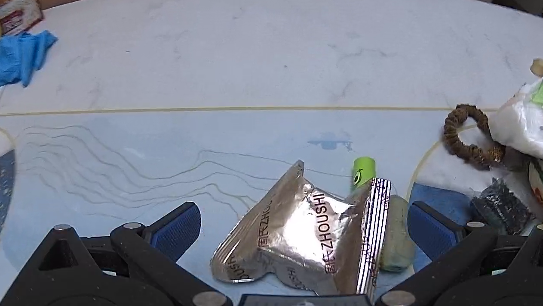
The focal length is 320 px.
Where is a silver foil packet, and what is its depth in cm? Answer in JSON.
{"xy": [320, 242], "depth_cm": 17.7}
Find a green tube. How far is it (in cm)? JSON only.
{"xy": [363, 166], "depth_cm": 24.0}
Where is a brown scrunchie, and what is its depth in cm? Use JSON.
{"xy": [483, 158], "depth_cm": 25.2}
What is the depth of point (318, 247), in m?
0.18
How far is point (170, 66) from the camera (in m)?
0.34
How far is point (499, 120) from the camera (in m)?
0.24
